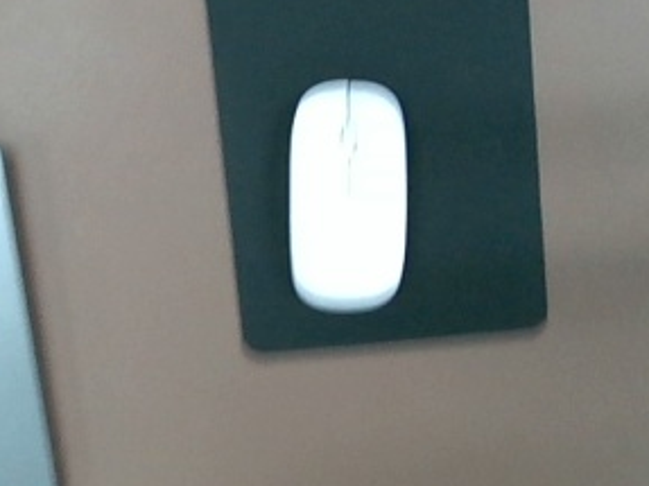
sensor-to-pixel (114, 331) distance: 47.3 cm.
white mouse in view: Yes.
black mat pixel: (455, 37)
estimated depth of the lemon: Not in this picture.
